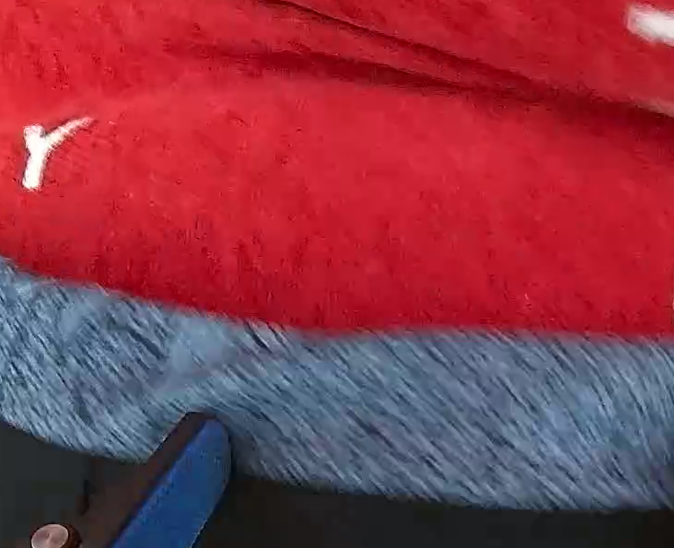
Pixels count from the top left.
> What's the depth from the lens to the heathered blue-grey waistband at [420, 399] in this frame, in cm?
11
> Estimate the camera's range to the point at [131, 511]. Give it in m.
0.09
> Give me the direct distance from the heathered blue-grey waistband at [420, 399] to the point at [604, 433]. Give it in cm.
4
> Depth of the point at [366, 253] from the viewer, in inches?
5
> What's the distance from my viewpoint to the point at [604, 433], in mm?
103
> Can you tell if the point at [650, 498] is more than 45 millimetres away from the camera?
yep
